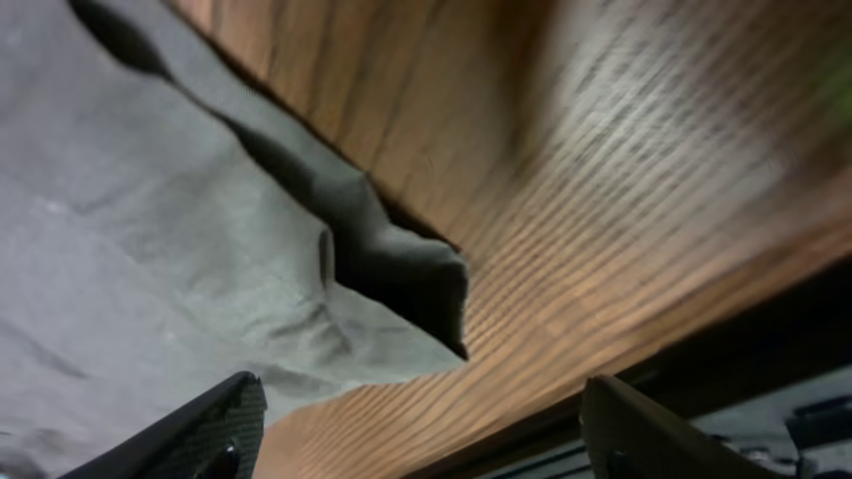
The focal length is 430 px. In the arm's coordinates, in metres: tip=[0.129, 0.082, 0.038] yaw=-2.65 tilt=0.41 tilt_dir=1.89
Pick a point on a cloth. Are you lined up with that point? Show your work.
Cloth: at (208, 260)
Spot straight below the gripper: (434, 244)
Gap right in the image ≈ -0.059 m
Gap up in the image ≈ 0.007 m, ignoring height (the point only appears below the landing spot because of the viewpoint)
Image right, in the arm's axes = (cos(yaw), sin(yaw)) = (cos(-2.65), sin(-2.65)) = (-0.882, -0.472)
Image up, in the arm's axes = (-sin(yaw), cos(yaw)) = (0.472, -0.882)
Move = gap right · image right + gap up · image up = -0.059 · (-0.882, -0.472) + 0.007 · (0.472, -0.882) = (0.055, 0.022) m
Goal = tip + move = (0.129, 0.082) + (0.055, 0.022) = (0.184, 0.104) m
Length of the move = √(0.055² + 0.022²) = 0.059 m
Lined up (within 0.02 m)? 0.059 ≥ 0.02, so no
